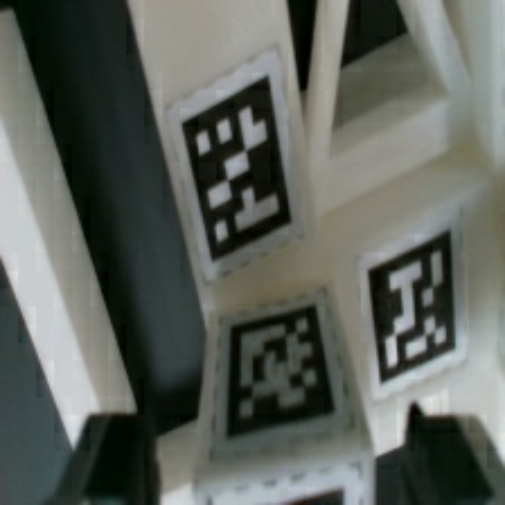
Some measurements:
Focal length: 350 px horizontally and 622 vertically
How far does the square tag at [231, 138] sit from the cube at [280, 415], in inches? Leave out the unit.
1.4

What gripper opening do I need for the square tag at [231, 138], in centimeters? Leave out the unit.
2.4

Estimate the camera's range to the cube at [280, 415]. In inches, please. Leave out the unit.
2.6

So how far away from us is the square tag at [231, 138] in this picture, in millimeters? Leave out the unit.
78

